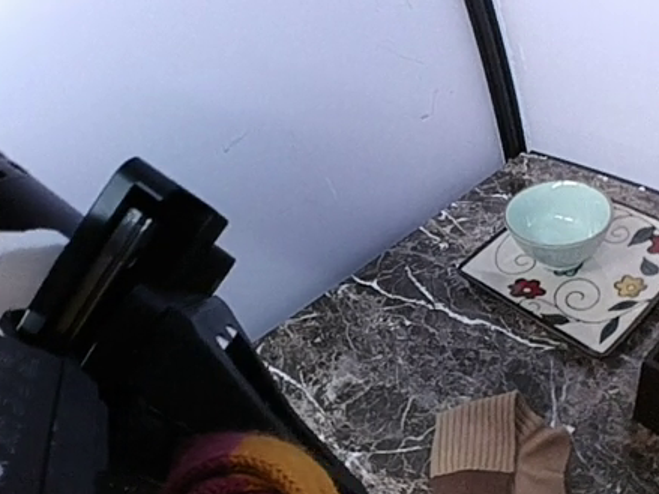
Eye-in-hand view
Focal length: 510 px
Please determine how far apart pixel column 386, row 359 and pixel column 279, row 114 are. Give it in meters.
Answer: 0.306 m.
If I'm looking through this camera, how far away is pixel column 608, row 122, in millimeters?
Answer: 619 mm.
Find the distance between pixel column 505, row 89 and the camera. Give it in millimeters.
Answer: 740 mm.
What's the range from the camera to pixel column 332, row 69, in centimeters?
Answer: 61.4 cm.
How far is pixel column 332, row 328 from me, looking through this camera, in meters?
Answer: 0.593 m.
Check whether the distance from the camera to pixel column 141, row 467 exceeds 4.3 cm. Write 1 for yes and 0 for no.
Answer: 1
